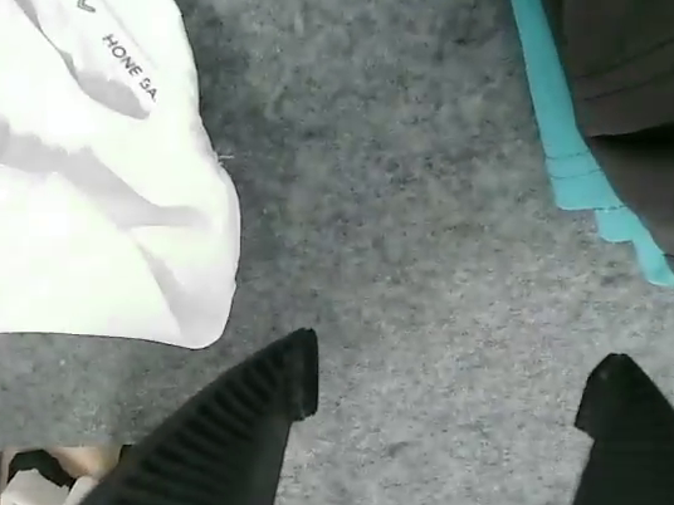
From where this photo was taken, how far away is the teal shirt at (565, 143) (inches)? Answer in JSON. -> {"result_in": 6.6}
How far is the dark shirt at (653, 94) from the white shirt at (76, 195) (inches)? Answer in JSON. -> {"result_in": 7.1}
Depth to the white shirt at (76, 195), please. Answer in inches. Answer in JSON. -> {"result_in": 7.9}
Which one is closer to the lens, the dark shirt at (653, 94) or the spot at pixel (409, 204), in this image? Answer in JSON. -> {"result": "dark shirt at (653, 94)"}
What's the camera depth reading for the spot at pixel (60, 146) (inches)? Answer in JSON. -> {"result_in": 7.7}
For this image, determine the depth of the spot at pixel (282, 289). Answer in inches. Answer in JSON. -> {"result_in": 8.5}
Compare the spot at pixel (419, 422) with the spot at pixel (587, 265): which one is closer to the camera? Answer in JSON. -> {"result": "spot at pixel (587, 265)"}
